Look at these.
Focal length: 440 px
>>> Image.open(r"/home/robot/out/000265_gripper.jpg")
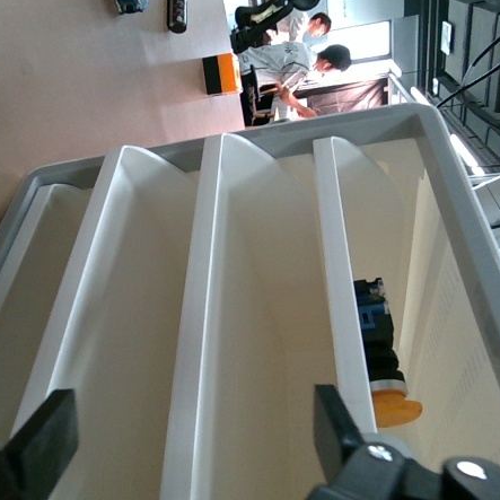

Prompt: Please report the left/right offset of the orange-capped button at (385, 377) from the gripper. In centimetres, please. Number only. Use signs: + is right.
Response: 9.8

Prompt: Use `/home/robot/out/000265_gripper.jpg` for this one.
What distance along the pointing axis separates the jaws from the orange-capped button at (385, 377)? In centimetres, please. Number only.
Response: 7.2

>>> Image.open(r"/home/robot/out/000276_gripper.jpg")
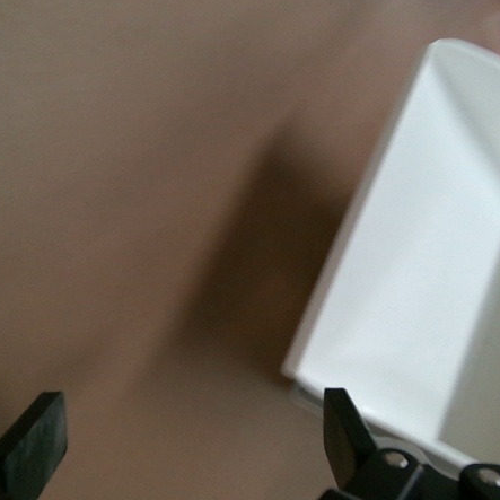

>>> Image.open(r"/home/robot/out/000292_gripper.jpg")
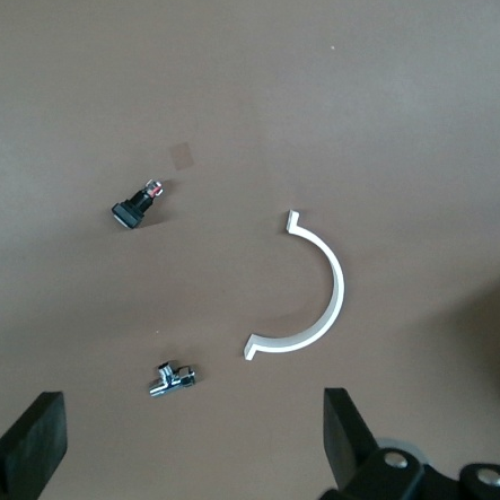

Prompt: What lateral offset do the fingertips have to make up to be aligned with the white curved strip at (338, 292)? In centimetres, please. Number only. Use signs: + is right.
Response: 14.8

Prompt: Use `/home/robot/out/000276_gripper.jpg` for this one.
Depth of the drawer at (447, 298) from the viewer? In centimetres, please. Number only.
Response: 37.0

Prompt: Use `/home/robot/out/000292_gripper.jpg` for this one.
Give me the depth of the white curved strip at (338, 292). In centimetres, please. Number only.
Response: 53.5

